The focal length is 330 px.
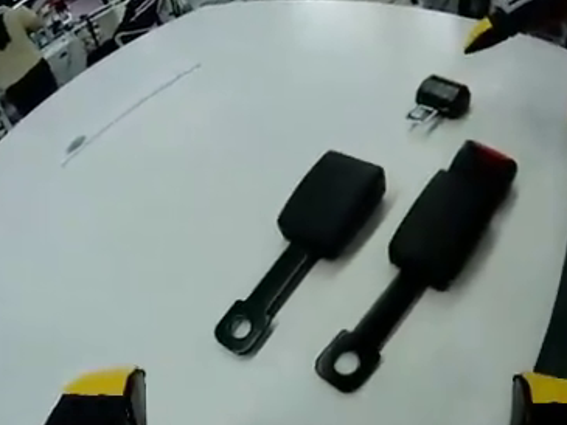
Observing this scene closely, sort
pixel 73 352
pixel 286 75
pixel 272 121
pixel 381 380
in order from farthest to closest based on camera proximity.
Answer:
pixel 286 75 > pixel 272 121 > pixel 73 352 > pixel 381 380

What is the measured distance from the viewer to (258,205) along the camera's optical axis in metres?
0.262

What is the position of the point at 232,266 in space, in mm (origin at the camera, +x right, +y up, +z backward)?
(-37, -38, -230)

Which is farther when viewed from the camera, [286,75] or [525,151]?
[286,75]

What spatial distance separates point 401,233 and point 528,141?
0.647 feet

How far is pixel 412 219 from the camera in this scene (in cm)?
19.3

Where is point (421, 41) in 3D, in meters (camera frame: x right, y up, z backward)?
(0.209, 0.272, -0.433)

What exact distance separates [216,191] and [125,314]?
0.422 feet

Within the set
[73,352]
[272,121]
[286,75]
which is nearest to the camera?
[73,352]

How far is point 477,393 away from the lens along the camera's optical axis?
140 millimetres

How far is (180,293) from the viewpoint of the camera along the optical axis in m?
0.223

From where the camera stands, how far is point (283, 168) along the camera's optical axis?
0.284m

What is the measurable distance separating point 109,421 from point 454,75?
0.448 m

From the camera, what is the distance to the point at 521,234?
0.640 ft

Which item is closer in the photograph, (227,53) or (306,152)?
(306,152)

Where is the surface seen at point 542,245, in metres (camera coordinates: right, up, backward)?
(0.187, -0.024, -0.184)

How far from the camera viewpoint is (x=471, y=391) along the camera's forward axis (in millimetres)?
141

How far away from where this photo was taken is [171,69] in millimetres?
513

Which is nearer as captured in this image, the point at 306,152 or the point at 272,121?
the point at 306,152

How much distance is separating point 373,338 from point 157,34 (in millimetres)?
867

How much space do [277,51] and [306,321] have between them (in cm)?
41.8

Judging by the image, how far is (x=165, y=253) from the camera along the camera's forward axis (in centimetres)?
24.9

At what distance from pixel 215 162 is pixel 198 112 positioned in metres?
0.112
